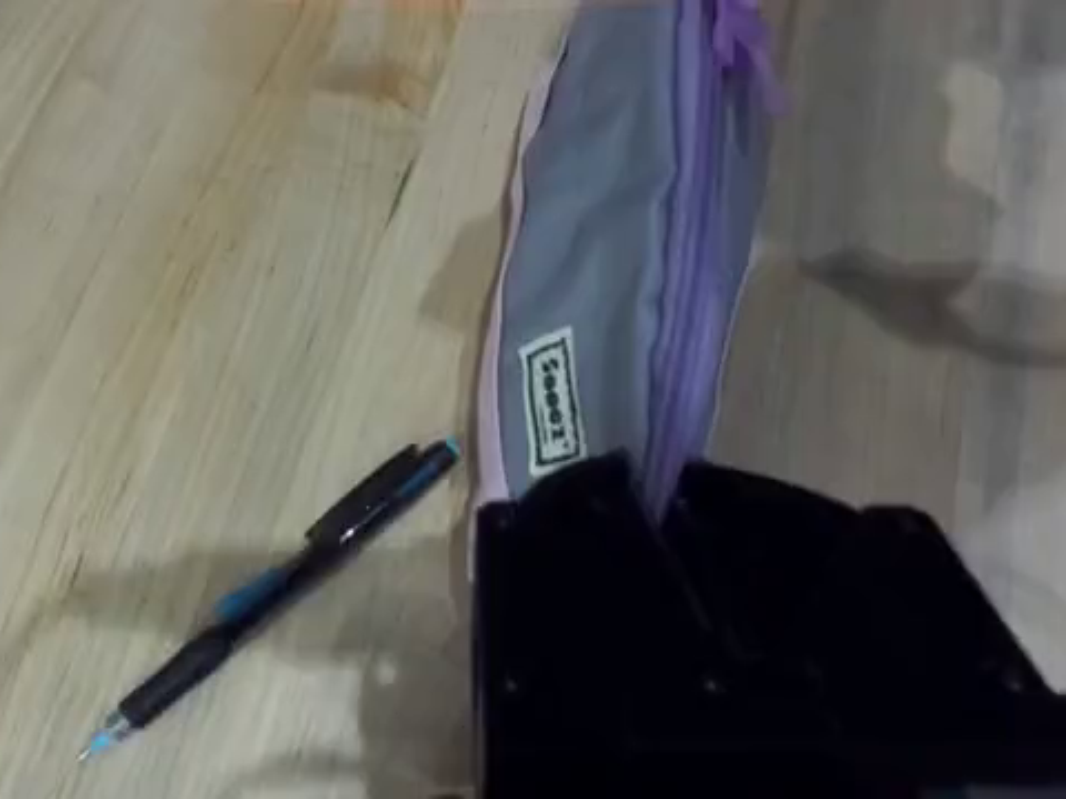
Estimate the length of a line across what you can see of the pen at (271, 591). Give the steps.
Actual span ≈ 14.8 cm
Opposite edges: (80, 755), (449, 439)
Span in pixels = √((449 - 80)² + (755 - 439)²) = 486 px
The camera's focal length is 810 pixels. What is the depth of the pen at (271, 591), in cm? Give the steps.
Depth = focal length · actual span / span in pixels = 810 · 14.8 / 486 = 24.7 cm
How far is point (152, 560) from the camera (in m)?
0.260
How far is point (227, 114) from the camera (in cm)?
30.9
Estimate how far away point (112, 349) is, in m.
0.278
